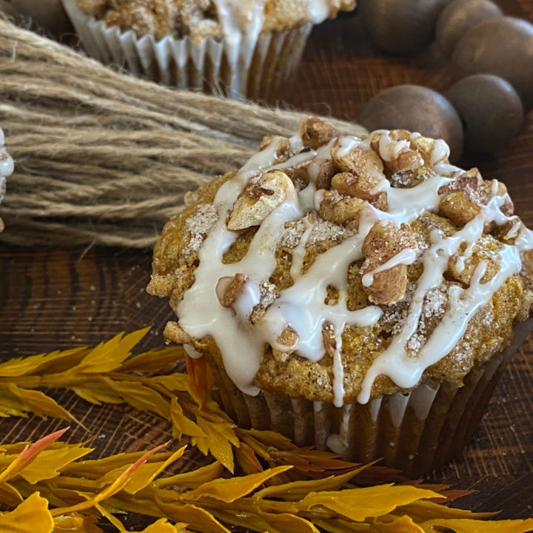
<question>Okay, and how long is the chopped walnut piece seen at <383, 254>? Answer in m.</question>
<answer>0.015 metres</answer>
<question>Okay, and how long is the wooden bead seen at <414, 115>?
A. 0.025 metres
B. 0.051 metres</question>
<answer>A</answer>
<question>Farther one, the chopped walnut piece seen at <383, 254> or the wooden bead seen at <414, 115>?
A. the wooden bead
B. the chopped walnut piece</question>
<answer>A</answer>
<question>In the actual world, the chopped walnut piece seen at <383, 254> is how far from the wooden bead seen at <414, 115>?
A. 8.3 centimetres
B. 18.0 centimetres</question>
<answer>A</answer>
